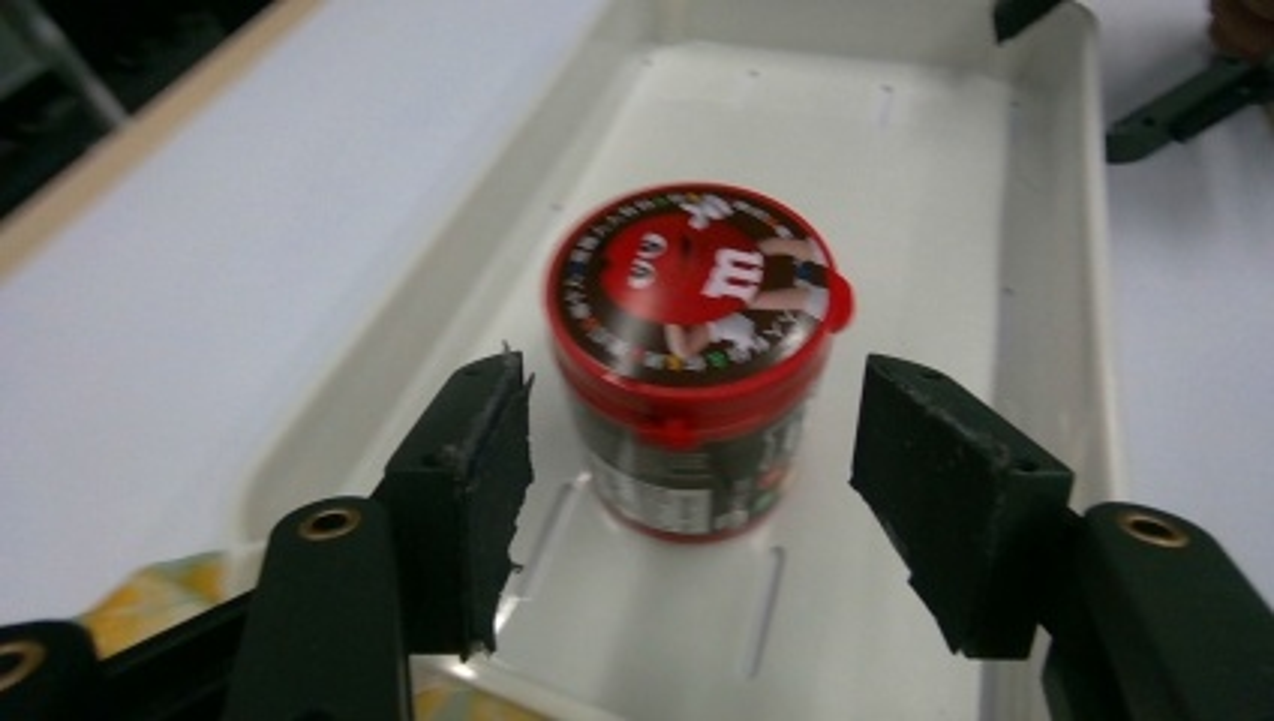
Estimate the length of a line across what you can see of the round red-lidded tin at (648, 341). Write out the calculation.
Physical size: about 5.7 cm
Endpoints: (549, 303), (804, 402)
Size in pixels = sqrt((804 - 549)^2 + (402 - 303)^2) = 274 px
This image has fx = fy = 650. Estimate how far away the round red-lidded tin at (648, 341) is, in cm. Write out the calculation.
Depth = focal length * physical size / size in pixels = 650 * 5.7 / 274 = 13.5 cm
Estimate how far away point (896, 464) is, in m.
0.091
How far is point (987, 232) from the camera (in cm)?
24.6
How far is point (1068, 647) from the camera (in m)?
0.068
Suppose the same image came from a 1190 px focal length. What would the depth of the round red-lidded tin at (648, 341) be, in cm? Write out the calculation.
Depth = focal length * physical size / size in pixels = 1190 * 5.7 / 274 = 24.8 cm
